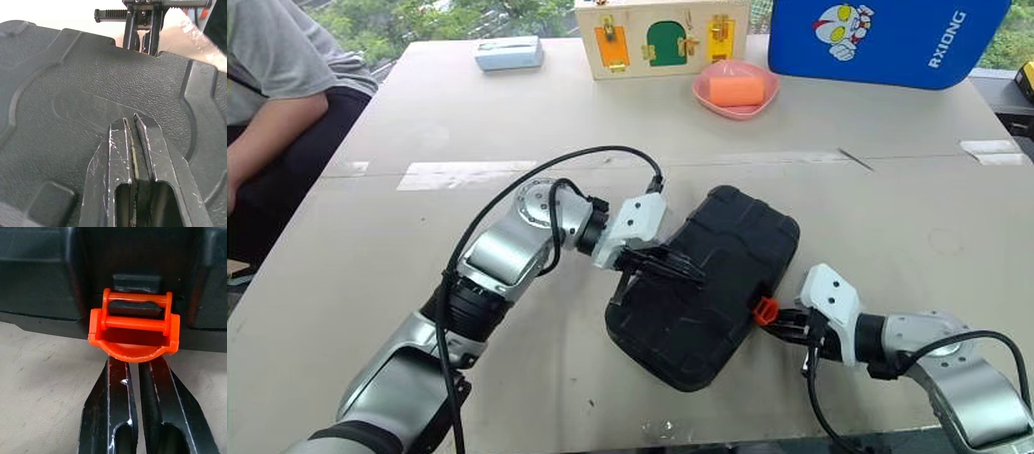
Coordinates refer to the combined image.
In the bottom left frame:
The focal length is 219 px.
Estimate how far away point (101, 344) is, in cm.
7.1
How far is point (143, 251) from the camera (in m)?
0.062
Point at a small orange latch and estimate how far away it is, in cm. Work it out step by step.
Location: (134, 327)
Endpoints: (89, 323), (180, 329)
Size in the image = sqrt((180 - 89)^2 + (329 - 323)^2) = 91 px
True size ≈ 2.8 cm
Distance from the camera = focal length * true size / size in the image = 219 * 2.8 / 91 = 6.7 cm
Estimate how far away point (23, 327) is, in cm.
11.6
